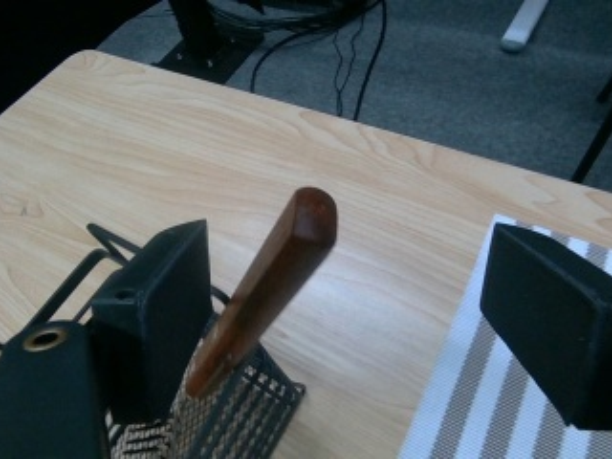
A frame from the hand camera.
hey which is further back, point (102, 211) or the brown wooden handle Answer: point (102, 211)
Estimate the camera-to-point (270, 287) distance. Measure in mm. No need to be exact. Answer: 96 mm
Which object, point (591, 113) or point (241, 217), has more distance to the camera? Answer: point (591, 113)
